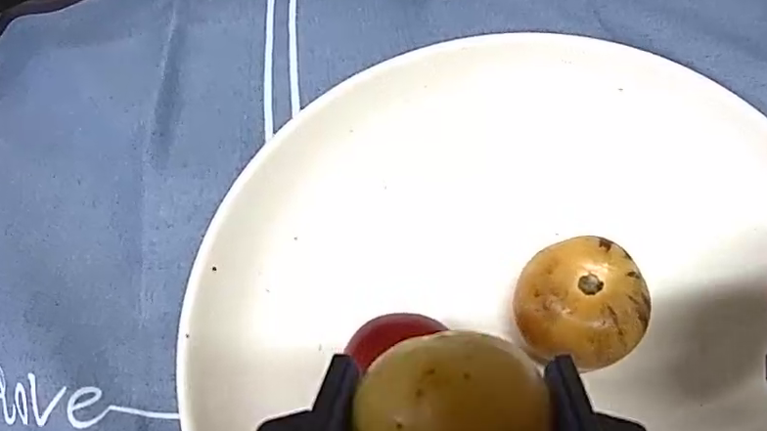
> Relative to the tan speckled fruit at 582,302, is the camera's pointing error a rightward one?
no
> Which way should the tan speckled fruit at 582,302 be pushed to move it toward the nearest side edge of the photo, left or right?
right
